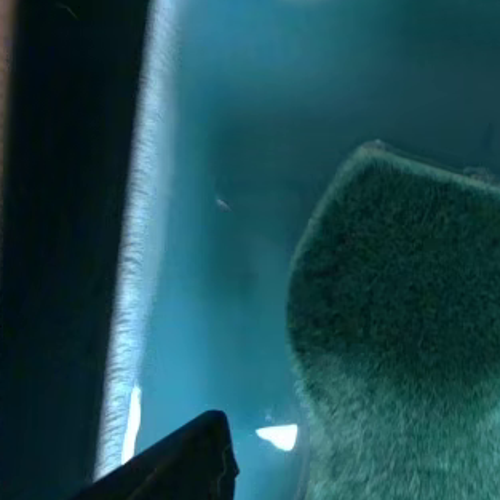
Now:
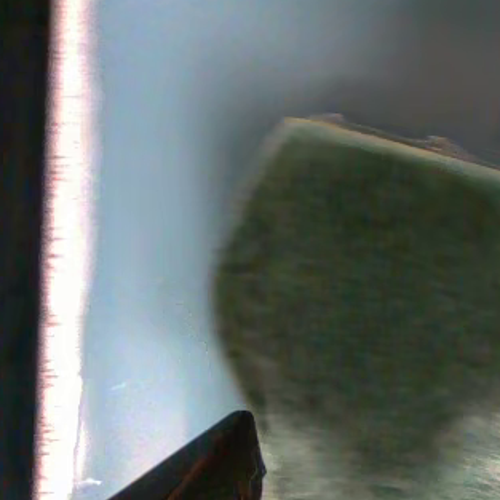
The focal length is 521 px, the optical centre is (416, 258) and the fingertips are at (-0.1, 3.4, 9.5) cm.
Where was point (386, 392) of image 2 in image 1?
[435, 385]
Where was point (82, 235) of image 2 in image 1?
[152, 241]
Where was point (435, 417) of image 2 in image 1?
[476, 408]
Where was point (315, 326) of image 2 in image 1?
[378, 327]
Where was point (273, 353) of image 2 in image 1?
[339, 350]
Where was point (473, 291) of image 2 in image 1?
out of view
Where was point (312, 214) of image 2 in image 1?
[381, 230]
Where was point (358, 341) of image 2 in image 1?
[415, 340]
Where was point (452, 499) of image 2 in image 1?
[485, 481]
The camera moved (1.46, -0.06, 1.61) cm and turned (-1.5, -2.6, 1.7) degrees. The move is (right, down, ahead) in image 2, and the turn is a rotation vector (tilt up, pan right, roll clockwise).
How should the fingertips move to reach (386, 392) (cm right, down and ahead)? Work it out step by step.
Match in image 1: (435, 385)
Lens distortion: small
Without the rotation = (435, 385) rotated by (1.5, 2.6, -1.7) degrees = (462, 370)
Parallax in x = 462 - 386 = 76 px
Pixels from centre = 462 - 416 = 46 px
Depth = (focal length * move right - pixels from centre * move ahead) / parallax = (521 * 1.46 - 46 * 1.61) / 76 = (760.66 - 74.06) / 76 = 686.6 / 76 = 9.0 cm
Right of the camera = (x - centre x) * depth / focal length = (386 - 416) * 9.0 / 521 = -0.5 cm
Down from the camera = (y - centre y) * depth / focal length = (392 - 258) * 9.0 / 521 = 2.3 cm
From the fingertips = (right, down, depth) - fingertips = (-0.5, 2.3, 9.0) - (-0.1, 3.4, 9.5) = (-0.4, -1.1, -0.5) cm
Would the fingertips close on that exact spot? maybe
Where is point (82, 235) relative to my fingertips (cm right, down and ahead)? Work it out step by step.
Match in image 1: (152, 241)
Lens distortion: small
Without the rotation = (152, 241) rotated by (1.5, 2.6, -1.7) degrees = (180, 235)
Parallax in x = 180 - 82 = 98 px
Pixels from centre = 180 - 416 = -236 px
Depth = (focal length * move right - pixels from centre * move ahead) / parallax = (521 * 1.46 - (-236) * 1.61) / 98 = (760.66 - (-379.96)) / 98 = 1140.62 / 98 = 11.6 cm
Right of the camera = (x - centre x) * depth / focal length = (82 - 416) * 11.6 / 521 = -7.4 cm
Down from the camera = (y - centre y) * depth / focal length = (235 - 258) * 11.6 / 521 = -0.5 cm
From the fingertips = (right, down, depth) - fingertips = (-7.4, -0.5, 11.6) - (-0.1, 3.4, 9.5) = (-7.3, -3.9, 2.1) cm
Would the fingertips close on that exact spot? no
